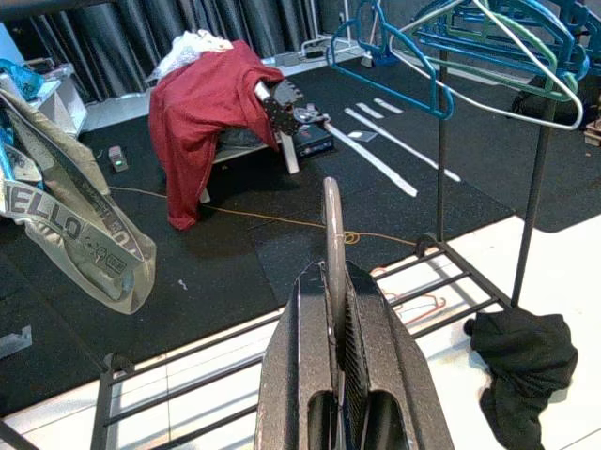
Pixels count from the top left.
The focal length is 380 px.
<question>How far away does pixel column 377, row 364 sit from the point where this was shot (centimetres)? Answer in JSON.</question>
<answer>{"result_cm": 7.0}</answer>
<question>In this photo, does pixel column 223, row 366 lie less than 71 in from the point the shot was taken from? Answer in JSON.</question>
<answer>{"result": true}</answer>
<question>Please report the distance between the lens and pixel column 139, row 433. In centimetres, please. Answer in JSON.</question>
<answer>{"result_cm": 89.6}</answer>
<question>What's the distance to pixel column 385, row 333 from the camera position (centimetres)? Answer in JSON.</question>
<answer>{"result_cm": 7.6}</answer>
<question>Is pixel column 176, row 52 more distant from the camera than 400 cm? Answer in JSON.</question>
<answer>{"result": false}</answer>
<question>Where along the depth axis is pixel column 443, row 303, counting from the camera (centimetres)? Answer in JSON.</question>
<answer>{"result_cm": 104.2}</answer>
